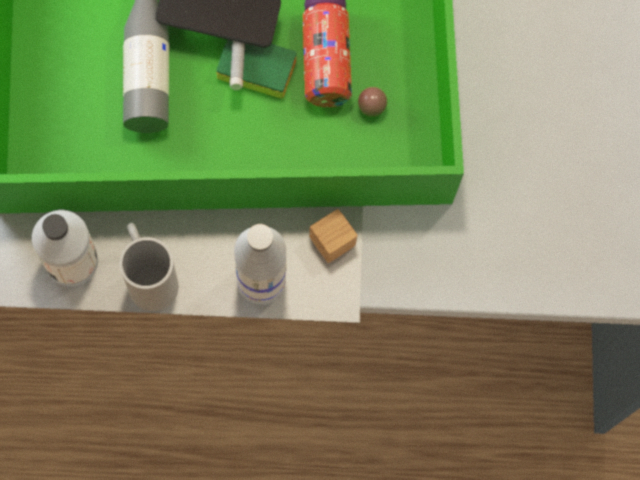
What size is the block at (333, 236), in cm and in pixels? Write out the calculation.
True size ~ 5.3 cm
Opposite edges: (322, 219), (344, 252)
Size in pixels = sqrt((344 - 322)**2 + (252 - 219)**2) = 40 px
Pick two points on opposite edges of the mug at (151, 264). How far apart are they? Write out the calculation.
True size ~ 6.6 cm
Opposite edges: (121, 272), (172, 259)
Size in pixels = sqrt((172 - 121)**2 + (272 - 259)**2) = 53 px
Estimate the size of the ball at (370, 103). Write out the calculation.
True size ~ 3.8 cm
Opposite edges: (362, 112), (382, 91)
Size in pixels = sqrt((382 - 362)**2 + (112 - 91)**2) = 29 px
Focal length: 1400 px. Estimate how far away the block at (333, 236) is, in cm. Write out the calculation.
Depth = focal length * true size / size in pixels = 1400 * 5.3 / 40 = 185.5 cm
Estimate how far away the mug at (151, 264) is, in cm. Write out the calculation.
Depth = focal length * true size / size in pixels = 1400 * 6.6 / 53 = 174.3 cm
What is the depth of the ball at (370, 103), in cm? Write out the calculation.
Depth = focal length * true size / size in pixels = 1400 * 3.8 / 29 = 183.4 cm
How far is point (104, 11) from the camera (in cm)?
193.2
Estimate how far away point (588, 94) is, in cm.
192.3
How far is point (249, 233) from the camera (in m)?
1.644
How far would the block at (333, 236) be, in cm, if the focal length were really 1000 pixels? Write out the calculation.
Depth = focal length * true size / size in pixels = 1000 * 5.3 / 40 = 132.5 cm
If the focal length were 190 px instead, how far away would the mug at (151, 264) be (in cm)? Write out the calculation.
Depth = focal length * true size / size in pixels = 190 * 6.6 / 53 = 23.7 cm
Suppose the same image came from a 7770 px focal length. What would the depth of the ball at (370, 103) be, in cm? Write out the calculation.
Depth = focal length * true size / size in pixels = 7770 * 3.8 / 29 = 1018.1 cm
